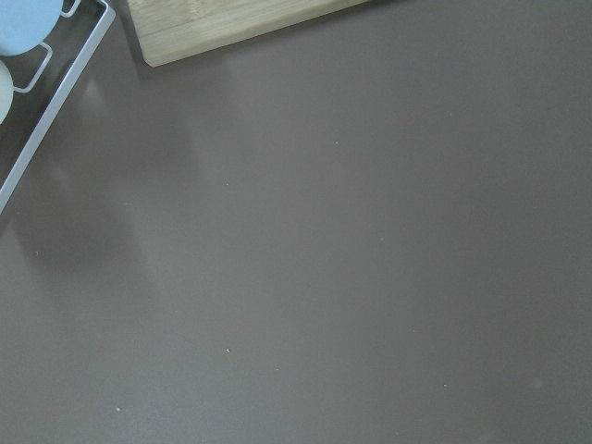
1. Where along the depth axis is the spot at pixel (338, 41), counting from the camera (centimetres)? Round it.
36
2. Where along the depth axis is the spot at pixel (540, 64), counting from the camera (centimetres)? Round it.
36
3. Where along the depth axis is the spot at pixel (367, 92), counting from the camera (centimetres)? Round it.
36
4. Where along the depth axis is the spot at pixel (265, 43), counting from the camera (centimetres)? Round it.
37
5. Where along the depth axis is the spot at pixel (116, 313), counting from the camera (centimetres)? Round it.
37
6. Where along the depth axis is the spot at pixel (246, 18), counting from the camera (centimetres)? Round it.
35
